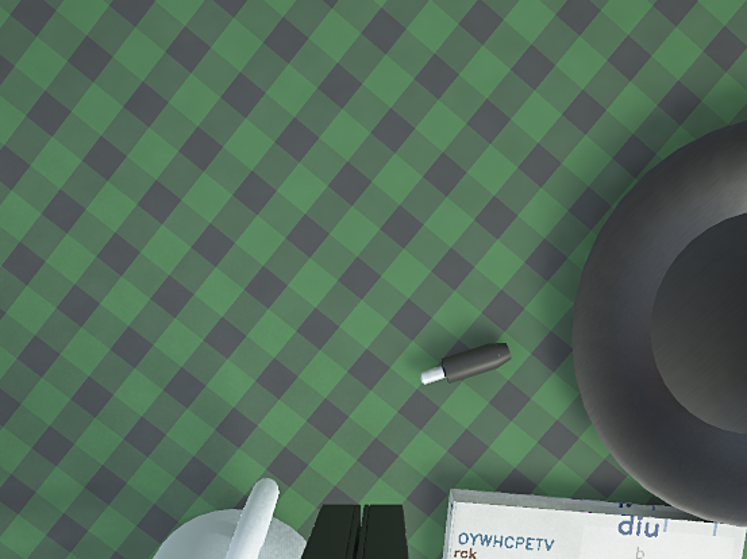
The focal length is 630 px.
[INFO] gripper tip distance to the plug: 12.8 cm.
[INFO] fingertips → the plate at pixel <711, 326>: 19.8 cm.
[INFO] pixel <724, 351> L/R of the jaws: Right.
